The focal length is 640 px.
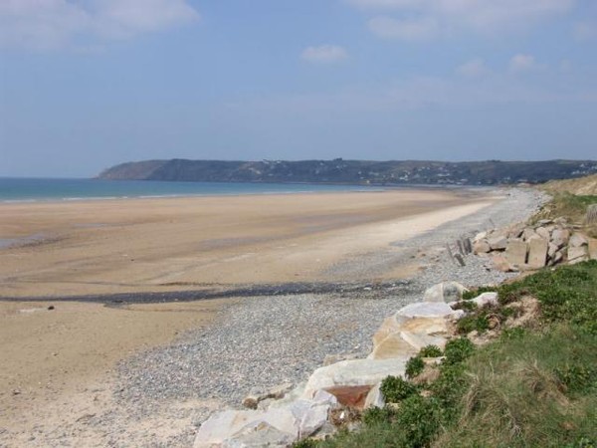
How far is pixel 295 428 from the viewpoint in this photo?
5875mm

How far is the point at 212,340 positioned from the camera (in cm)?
1138

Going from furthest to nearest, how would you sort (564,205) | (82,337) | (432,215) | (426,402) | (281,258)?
(432,215) > (564,205) > (281,258) > (82,337) > (426,402)

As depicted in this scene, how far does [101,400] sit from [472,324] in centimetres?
508

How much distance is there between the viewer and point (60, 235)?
3098cm

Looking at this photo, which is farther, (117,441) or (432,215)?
(432,215)

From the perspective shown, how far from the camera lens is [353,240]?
27.2 meters

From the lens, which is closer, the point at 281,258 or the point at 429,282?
the point at 429,282

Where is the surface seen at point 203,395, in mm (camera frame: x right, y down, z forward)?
(-1284, 2319, 8617)

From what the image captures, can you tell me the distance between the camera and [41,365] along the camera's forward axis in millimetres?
10266

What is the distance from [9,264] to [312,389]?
706 inches

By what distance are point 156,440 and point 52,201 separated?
61.6 m

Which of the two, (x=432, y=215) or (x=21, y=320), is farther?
(x=432, y=215)

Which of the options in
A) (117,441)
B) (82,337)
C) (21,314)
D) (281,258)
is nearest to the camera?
(117,441)

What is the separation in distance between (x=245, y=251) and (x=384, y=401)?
18.6 meters

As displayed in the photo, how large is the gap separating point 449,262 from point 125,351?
35.1 ft

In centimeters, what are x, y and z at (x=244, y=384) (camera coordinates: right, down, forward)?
(-76, 224, 891)

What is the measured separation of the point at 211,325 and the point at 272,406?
5.89 meters

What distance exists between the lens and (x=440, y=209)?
51781 millimetres

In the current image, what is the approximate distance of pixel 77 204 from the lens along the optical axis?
190ft

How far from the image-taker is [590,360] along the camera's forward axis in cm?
615

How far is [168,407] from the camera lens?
324 inches

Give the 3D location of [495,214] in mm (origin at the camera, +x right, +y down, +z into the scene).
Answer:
(13125, -631, 42594)
